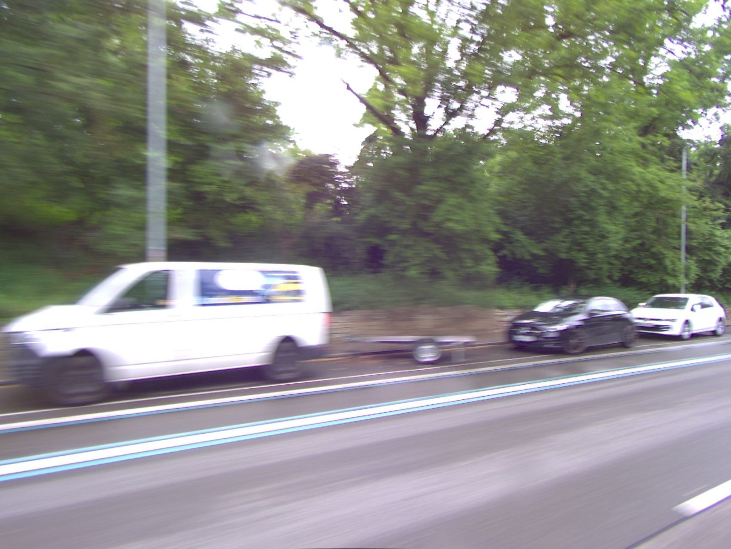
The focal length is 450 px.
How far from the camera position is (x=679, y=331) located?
15.1 metres

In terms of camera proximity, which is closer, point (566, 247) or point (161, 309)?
point (161, 309)

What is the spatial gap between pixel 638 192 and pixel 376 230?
1548 cm

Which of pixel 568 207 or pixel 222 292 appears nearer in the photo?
pixel 222 292

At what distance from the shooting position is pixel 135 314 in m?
6.32

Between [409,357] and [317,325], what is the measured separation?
9.20ft

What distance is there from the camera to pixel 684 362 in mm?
9379

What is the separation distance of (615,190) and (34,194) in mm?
19894

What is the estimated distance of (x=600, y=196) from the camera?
1832 centimetres

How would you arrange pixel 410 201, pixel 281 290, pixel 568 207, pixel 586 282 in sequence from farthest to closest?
pixel 586 282 → pixel 568 207 → pixel 410 201 → pixel 281 290

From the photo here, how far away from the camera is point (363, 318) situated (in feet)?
43.6

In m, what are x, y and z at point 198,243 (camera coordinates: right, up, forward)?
(-4.98, 0.87, 13.24)

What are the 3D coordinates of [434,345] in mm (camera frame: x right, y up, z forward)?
(1458, -1465, 9653)

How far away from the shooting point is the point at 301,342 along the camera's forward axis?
7877 millimetres

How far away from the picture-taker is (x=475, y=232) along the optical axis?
15.6m

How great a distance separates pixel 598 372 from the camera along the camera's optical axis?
26.6 feet

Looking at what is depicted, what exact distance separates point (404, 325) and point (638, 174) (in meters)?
15.6

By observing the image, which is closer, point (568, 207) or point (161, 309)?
point (161, 309)

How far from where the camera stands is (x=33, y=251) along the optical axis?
1129cm

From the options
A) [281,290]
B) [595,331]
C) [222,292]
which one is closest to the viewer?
[222,292]

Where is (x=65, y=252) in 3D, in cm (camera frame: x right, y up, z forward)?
(-762, 53, 1123)

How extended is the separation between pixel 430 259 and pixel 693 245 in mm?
16664

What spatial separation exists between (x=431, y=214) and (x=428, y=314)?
4.73m
